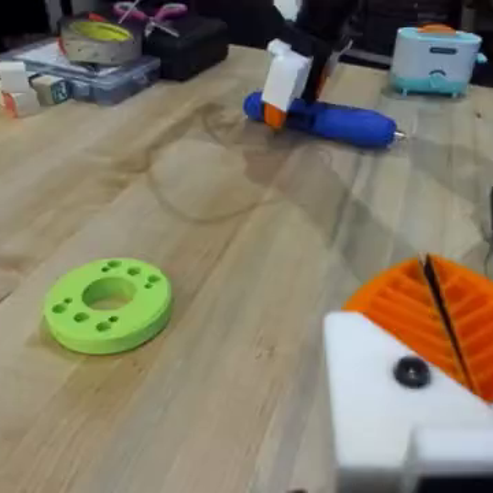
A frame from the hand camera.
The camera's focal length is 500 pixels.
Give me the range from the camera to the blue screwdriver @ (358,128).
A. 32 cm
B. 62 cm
B.
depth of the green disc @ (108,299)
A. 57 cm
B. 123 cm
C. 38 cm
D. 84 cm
C.
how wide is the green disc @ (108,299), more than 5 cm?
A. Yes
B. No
A.
